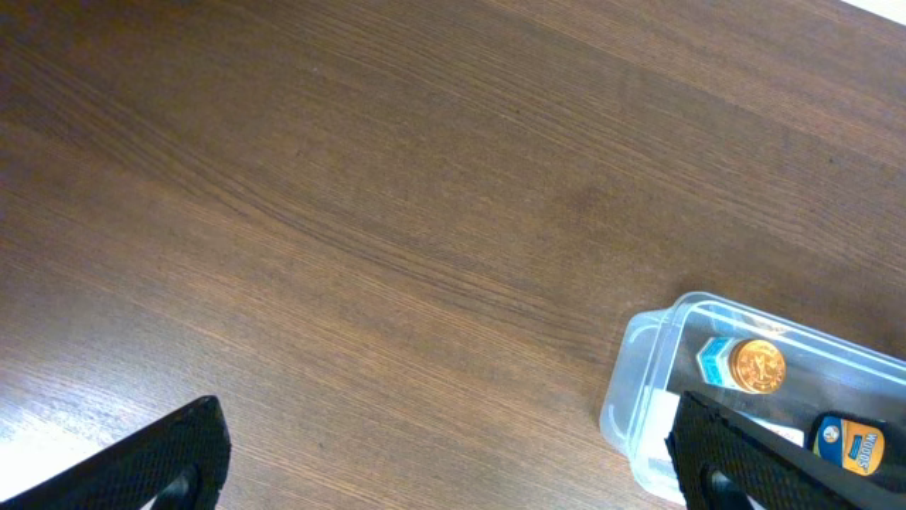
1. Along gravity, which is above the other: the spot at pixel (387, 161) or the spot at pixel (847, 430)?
the spot at pixel (847, 430)
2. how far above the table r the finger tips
29.6 centimetres
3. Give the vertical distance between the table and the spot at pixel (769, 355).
5.7 centimetres
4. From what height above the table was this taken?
39.5 centimetres
